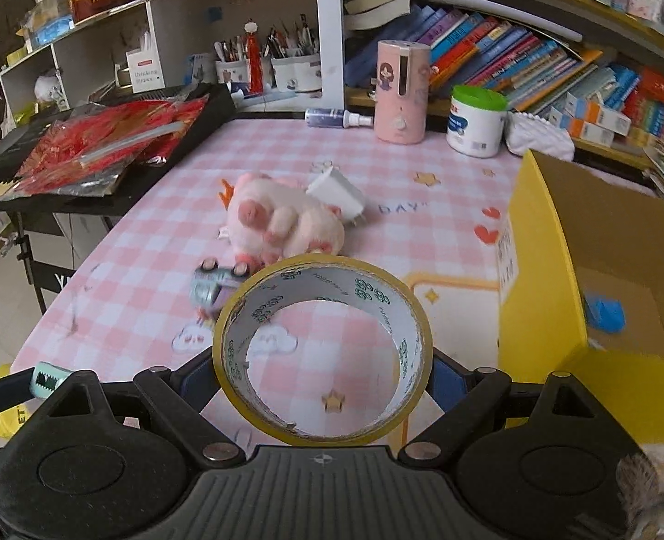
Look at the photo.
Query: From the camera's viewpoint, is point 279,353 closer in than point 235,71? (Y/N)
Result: Y
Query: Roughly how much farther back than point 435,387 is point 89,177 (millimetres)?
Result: 267
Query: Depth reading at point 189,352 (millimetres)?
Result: 255
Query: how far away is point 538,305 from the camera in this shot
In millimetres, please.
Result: 187
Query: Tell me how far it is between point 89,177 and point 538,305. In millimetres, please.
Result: 520
